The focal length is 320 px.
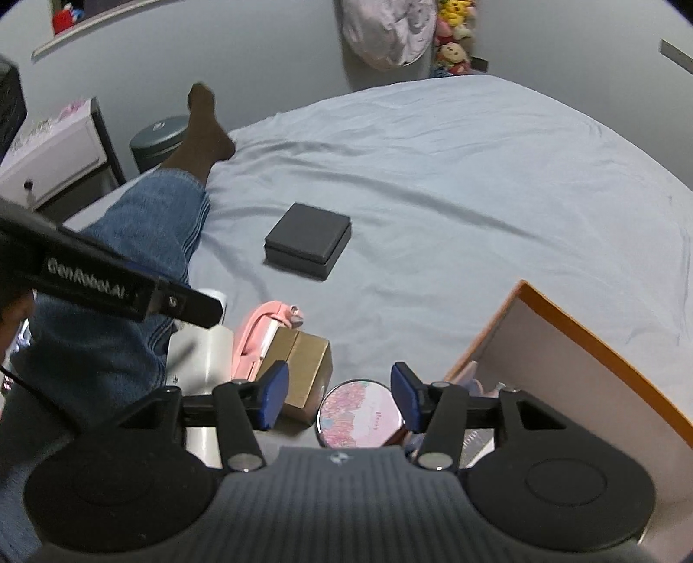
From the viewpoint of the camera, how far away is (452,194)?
39.1 centimetres

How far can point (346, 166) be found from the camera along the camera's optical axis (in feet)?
1.407

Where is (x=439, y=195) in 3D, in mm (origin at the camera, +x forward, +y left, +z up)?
(381, -122, 125)

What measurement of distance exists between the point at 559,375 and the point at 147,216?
38.6 centimetres

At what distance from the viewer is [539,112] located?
64.2 cm

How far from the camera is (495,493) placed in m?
0.046

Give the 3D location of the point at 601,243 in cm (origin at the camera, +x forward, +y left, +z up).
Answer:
(33.9, -36.0, 7.1)

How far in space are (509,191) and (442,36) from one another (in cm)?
165.0

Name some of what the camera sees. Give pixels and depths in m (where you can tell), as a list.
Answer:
- bin (160,139): 0.734 m
- nightstand (56,156)
- round pink floral compact (359,412): 0.231 m

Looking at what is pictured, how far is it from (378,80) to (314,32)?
1.505ft

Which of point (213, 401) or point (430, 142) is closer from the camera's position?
point (213, 401)

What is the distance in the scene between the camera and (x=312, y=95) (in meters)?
1.268

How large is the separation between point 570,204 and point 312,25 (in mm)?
1271

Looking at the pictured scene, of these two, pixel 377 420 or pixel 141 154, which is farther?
pixel 141 154

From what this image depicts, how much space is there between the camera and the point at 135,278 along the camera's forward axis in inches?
5.83

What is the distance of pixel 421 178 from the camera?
0.413 metres

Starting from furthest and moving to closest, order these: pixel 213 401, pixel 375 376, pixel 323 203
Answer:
pixel 323 203, pixel 375 376, pixel 213 401

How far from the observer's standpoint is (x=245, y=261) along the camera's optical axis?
32.9cm
